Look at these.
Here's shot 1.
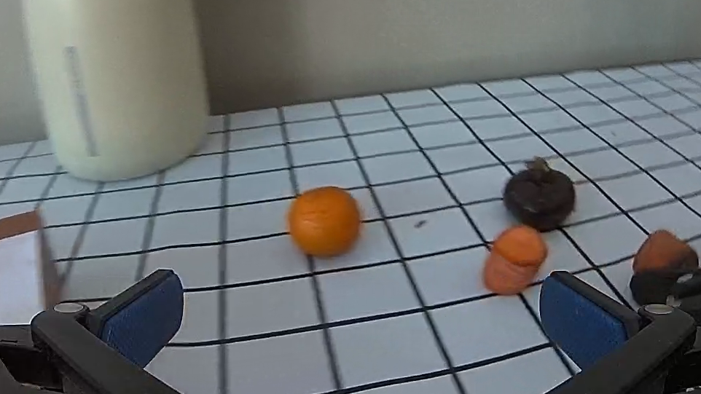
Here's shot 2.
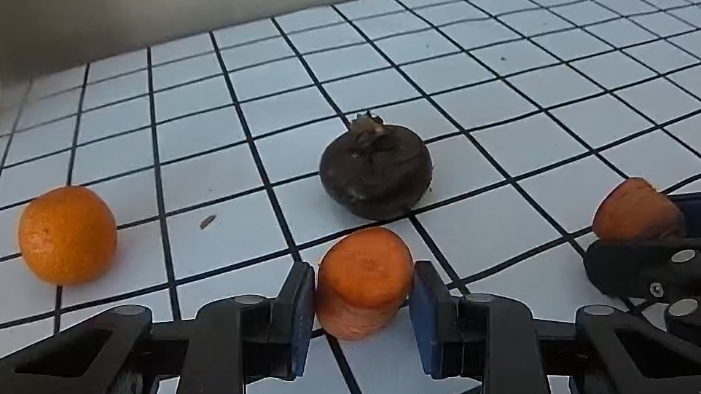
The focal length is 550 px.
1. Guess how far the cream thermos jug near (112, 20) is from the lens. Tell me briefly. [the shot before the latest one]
330 mm or so.
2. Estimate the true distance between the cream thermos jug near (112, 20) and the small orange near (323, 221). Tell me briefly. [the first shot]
Somewhere around 198 mm.
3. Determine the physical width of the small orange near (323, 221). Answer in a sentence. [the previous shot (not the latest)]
My estimate is 40 mm.
